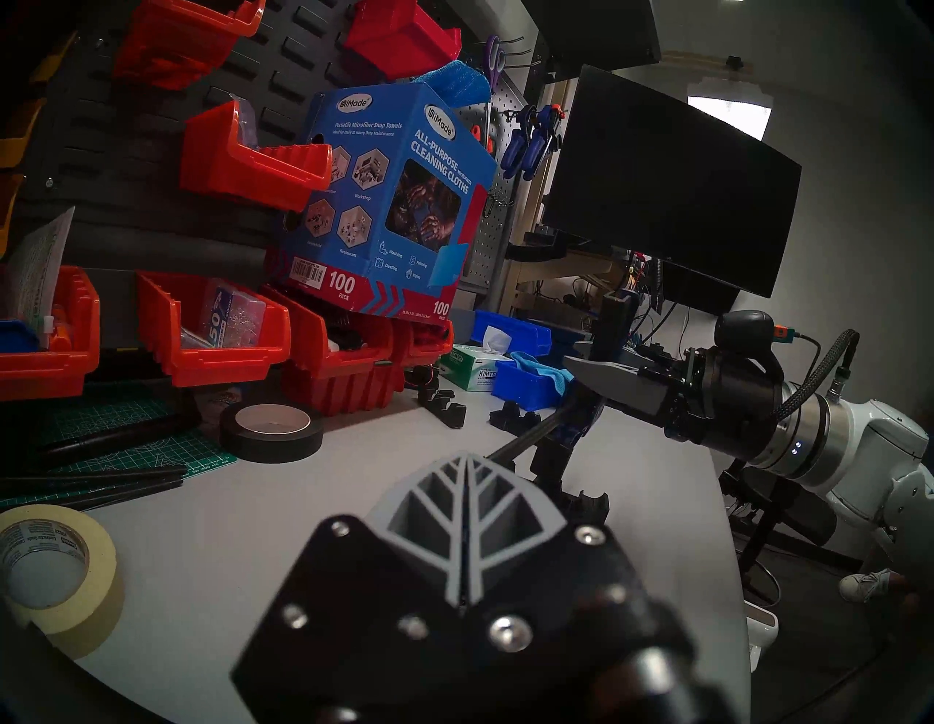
(1) Would you mind estimating how wide the black tape roll is in inches? No need to be exact.
Solution: 4
(2) Give me the depth of the black tape roll. Answer in inches. No need to be exact.
Solution: 13
